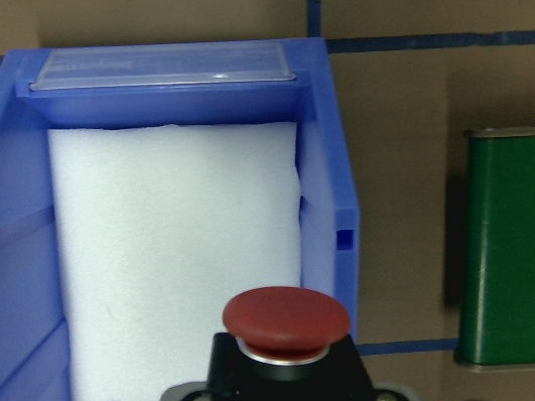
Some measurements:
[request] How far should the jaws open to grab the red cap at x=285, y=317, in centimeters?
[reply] 4.0 centimeters
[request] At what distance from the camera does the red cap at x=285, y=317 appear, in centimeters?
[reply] 14.8 centimeters
